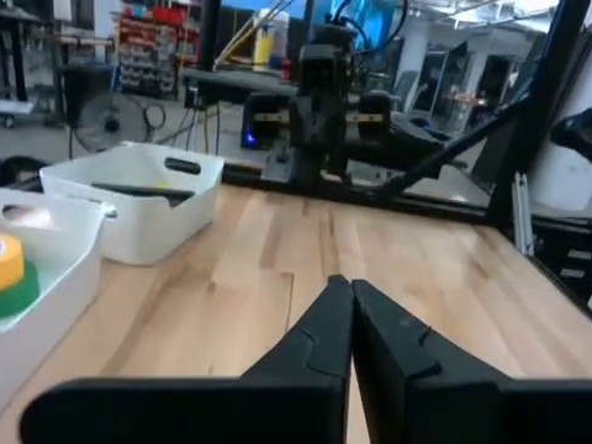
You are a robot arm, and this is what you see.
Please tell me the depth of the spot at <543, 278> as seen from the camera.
Maybe 62.1 cm.
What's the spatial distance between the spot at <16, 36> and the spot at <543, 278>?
Roughly 389.7 cm.
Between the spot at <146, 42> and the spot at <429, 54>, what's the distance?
Looks like 253.7 cm.
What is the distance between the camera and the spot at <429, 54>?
About 362.9 cm from the camera.
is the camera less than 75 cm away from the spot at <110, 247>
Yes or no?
Yes
